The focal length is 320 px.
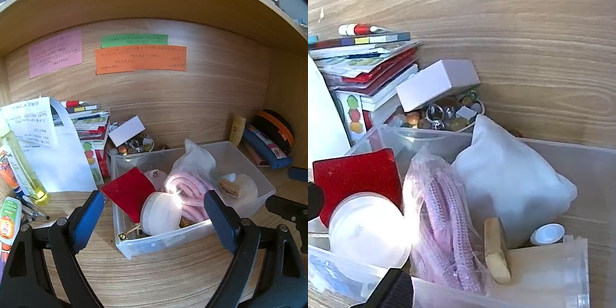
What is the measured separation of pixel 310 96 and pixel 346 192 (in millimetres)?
151

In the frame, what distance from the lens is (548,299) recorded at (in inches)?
6.44

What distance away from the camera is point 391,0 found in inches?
15.19

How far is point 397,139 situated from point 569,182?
17.8 cm

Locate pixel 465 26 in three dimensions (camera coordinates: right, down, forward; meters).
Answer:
(0.000, -0.154, 0.368)

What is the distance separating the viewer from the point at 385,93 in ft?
1.194

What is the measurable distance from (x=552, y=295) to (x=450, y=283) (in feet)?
0.204

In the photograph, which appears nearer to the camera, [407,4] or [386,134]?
[386,134]

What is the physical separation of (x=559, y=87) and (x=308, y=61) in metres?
0.281

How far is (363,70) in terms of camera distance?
0.320m

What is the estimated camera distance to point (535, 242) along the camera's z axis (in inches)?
8.29

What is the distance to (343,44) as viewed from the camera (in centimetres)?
38.4

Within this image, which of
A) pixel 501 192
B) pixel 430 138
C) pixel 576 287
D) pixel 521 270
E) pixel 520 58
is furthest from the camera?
pixel 520 58

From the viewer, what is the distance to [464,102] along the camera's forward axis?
37.8 centimetres

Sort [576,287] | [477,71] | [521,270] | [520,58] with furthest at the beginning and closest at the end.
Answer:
[477,71] → [520,58] → [521,270] → [576,287]

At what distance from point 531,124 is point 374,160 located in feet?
0.683

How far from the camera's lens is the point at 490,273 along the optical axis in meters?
0.177

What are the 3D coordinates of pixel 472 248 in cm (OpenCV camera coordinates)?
(0.5, 5.8, 19.4)

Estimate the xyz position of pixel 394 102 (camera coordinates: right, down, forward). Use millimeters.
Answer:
(-83, -63, 387)

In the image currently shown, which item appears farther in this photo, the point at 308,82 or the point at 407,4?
the point at 407,4

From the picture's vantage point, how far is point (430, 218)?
0.703ft

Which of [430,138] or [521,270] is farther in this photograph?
[430,138]

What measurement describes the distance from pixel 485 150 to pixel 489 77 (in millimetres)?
177
